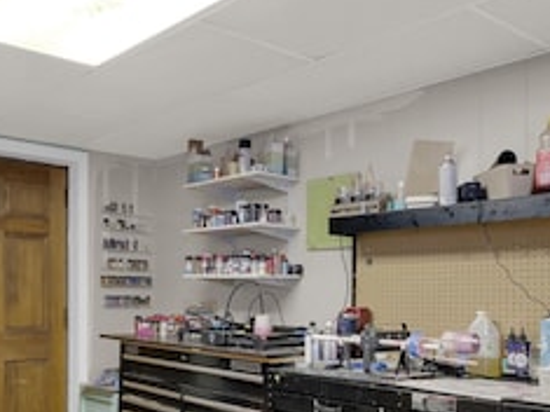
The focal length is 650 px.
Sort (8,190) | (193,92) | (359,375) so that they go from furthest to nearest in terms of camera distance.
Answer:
(8,190) → (193,92) → (359,375)

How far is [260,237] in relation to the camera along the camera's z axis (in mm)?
3982

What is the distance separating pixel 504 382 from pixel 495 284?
49 centimetres

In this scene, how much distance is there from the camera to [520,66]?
118 inches

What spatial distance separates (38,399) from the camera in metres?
4.12

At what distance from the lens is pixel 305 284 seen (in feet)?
12.2

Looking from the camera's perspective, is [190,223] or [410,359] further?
[190,223]

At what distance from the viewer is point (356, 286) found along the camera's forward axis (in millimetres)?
3401

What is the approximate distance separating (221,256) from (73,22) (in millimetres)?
1798

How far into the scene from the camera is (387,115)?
3.42 m

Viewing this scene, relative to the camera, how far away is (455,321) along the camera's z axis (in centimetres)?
302

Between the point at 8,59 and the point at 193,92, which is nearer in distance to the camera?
the point at 8,59

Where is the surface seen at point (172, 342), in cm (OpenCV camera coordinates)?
(-57, 75, 343)

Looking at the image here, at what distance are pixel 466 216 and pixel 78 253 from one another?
101 inches

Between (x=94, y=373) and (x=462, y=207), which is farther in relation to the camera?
(x=94, y=373)

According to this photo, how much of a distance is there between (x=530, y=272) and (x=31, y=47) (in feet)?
7.29

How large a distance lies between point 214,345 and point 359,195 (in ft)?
3.44

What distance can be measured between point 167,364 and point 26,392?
1301 mm

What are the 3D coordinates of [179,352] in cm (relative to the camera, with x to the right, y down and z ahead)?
(-52, 79, 339)

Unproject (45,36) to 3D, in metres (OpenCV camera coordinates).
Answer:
(-0.92, -0.66, 2.58)

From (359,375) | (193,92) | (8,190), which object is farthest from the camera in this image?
(8,190)

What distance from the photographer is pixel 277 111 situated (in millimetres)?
3568

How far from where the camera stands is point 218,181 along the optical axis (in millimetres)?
3877
